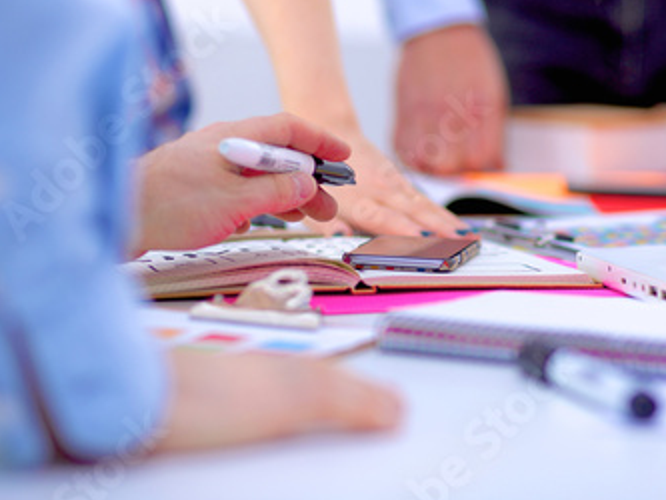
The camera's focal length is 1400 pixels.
**Which is farther away in this picture, pixel (635,131) or the spiral notebook @ (593,329)?**
pixel (635,131)

**How far back from the lens is the marker @ (587,379)?**
around 705 mm

**Depth to the smartphone, please.**
around 964 mm

**Please estimate how far the smartphone @ (413,255) lies from the dark trousers @ (631,15).**
around 947 mm

**Looking at this photo, what's the depth of pixel (63,301)?**
around 605 mm

**Is the camera more than 700 mm away from the dark trousers?**
yes

**In this photo, does pixel (53,139) lie less than 1000 mm from the point the shot was taken from?**
yes

